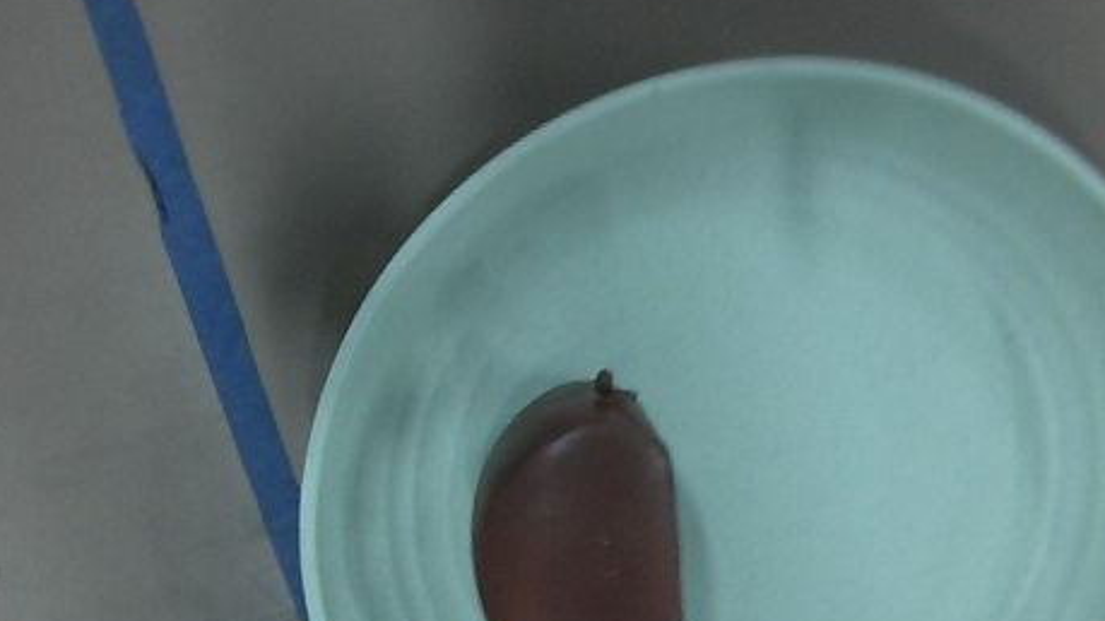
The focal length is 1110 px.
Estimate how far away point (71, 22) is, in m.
0.224
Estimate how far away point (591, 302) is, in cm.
24.2
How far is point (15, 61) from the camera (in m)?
0.225
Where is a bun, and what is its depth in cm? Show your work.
Position in the image: (588, 547)
Edge pixels: (472, 544), (679, 534)
Span in the image = √((679 − 472)² + (544 − 534)²) = 207 px
Physical span ≈ 4.1 cm
Distance = focal length × physical span / span in the image = 1110 × 4.1 / 207 = 22.0 cm
